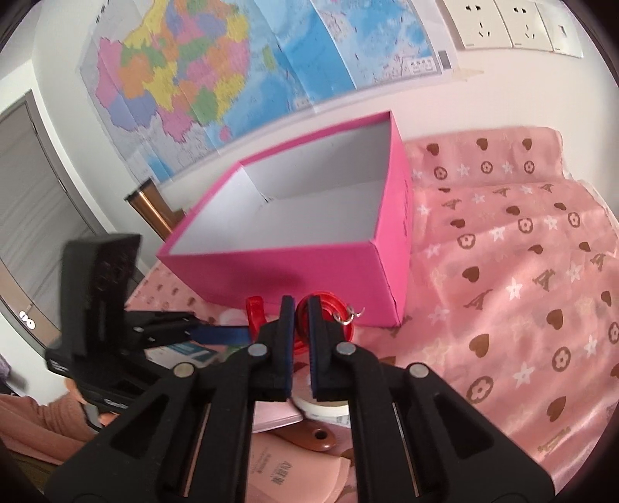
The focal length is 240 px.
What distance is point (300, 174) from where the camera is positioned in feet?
1.300

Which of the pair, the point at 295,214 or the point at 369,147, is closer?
the point at 369,147

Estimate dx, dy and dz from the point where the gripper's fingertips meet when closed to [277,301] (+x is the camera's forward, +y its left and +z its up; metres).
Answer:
(0.094, 0.023, -0.020)

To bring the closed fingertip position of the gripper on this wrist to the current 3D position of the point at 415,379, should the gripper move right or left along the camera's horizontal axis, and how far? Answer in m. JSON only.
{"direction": "right", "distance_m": 0.035}

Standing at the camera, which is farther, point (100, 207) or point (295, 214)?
point (100, 207)

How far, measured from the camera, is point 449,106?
0.247 m

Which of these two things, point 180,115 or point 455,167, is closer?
point 455,167

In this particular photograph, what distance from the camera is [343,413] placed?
0.124 meters

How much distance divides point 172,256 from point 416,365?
263 millimetres

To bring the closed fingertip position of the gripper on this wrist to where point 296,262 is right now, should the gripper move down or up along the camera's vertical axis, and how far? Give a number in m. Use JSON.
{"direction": "up", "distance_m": 0.024}

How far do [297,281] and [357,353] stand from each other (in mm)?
107

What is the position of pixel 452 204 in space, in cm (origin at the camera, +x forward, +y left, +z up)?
(25.2, -19.1, 4.8)

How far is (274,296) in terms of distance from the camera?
0.215 metres

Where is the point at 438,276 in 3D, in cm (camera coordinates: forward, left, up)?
(19.3, -12.9, -3.1)

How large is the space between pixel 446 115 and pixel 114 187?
1187 millimetres

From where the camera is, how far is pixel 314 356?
76mm

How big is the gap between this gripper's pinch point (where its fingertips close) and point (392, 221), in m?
0.086

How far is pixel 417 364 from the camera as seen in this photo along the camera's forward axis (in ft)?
0.214

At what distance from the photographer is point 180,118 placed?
43.7 centimetres

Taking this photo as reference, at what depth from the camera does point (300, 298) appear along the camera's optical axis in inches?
7.81

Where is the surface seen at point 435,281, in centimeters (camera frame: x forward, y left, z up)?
(19.2, -12.5, -3.5)

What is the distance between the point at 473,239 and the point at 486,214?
53 mm

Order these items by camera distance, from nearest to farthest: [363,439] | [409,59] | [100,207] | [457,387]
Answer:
[363,439] < [457,387] < [409,59] < [100,207]

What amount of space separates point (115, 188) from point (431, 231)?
3.799ft

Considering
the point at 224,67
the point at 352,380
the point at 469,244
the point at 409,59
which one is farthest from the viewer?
the point at 224,67

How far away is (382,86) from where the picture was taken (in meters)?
0.272

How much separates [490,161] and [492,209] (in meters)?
0.096
